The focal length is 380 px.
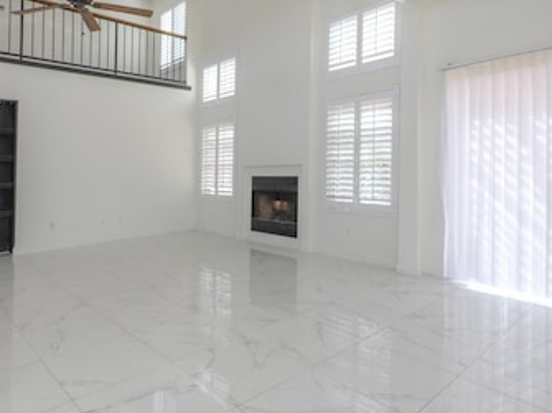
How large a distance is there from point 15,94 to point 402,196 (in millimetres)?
6046

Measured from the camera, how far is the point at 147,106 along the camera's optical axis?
7264 mm

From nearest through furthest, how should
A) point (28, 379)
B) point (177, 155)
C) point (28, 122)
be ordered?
point (28, 379), point (28, 122), point (177, 155)

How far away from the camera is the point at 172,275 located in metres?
4.84

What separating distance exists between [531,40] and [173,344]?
4.69 meters

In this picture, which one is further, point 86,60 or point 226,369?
point 86,60

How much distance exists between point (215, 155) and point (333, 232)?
3.14 metres

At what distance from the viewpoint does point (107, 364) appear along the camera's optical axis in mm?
2613

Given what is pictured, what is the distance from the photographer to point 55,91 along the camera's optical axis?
233 inches

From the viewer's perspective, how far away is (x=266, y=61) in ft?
23.1

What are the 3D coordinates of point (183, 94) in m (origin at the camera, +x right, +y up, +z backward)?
(-2.07, 2.46, -7.94)

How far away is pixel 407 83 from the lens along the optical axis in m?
5.28

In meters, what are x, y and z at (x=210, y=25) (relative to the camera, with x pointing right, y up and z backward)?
(-1.51, 4.01, -8.02)

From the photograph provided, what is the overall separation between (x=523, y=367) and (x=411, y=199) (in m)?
2.60

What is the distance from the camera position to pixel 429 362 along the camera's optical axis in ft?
9.99

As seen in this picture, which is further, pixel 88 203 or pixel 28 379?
pixel 88 203

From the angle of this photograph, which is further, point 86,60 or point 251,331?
point 86,60

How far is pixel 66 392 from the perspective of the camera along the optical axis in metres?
2.25

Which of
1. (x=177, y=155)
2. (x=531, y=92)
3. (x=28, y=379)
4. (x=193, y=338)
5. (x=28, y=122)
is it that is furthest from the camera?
(x=177, y=155)

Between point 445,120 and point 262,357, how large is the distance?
147 inches

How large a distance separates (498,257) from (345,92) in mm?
3010

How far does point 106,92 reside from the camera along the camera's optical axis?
6.58 meters

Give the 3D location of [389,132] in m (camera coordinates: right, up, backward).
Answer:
(1.51, 1.07, -5.59)
